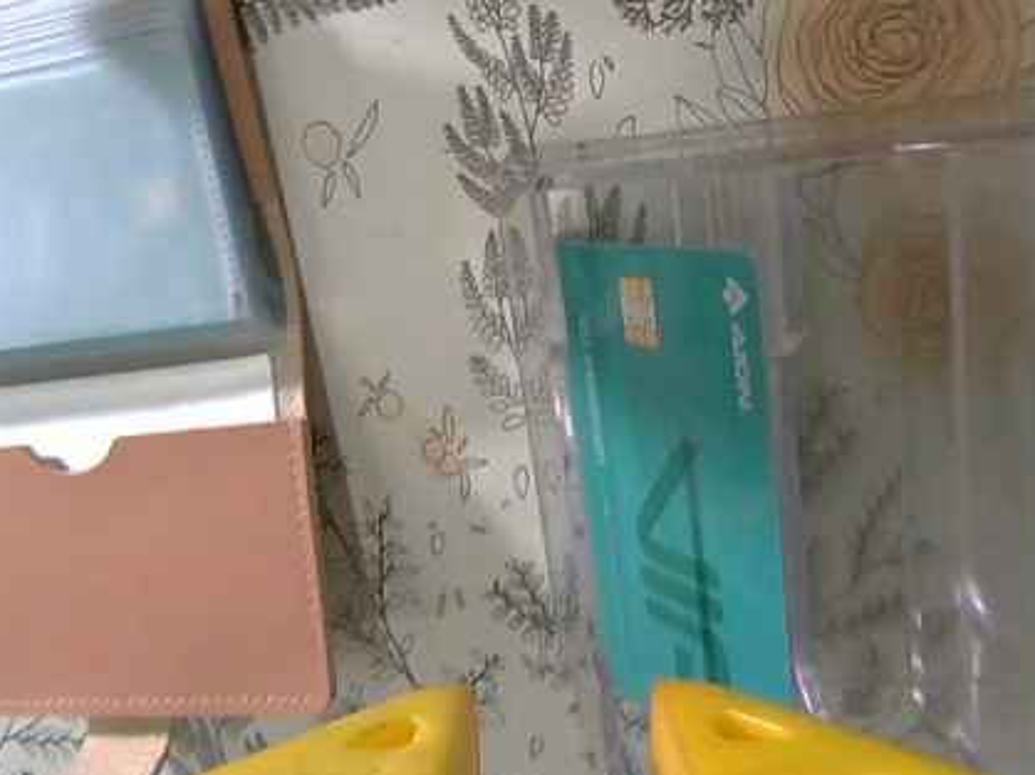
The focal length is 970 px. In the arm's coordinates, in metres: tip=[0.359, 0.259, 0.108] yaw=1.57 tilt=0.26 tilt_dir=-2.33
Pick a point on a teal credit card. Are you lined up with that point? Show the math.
Teal credit card: pixel (669, 382)
Spot straight below the gripper: (635, 473)
Gap right in the image ~ 0.006 m
Gap up in the image ~ 0.016 m
Image right, in the arm's axes = (cos(yaw), sin(yaw)) = (cos(1.57), sin(1.57)) = (0.001, 1.000)
Image up, in the arm's axes = (-sin(yaw), cos(yaw)) = (-1.000, 0.001)
Move = gap right * image right + gap up * image up = 0.006 * (0.001, 1.000) + 0.016 * (-1.000, 0.001) = (-0.016, 0.006) m
Goal = tip + move = (0.359, 0.259) + (-0.016, 0.006) = (0.343, 0.265) m
Length of the move = sqrt((-0.016)**2 + 0.006**2) = 0.017 m
Lined up (within 0.02 m)? 0.017 < 0.02, so yes
